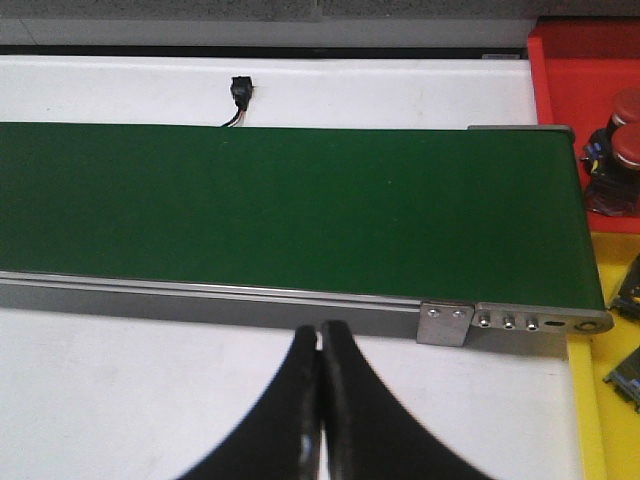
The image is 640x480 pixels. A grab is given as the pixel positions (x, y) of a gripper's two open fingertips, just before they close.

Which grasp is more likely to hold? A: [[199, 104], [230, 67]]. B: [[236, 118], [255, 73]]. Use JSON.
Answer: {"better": "B", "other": "misses"}

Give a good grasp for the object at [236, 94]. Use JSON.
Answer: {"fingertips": [[223, 95], [261, 95]]}

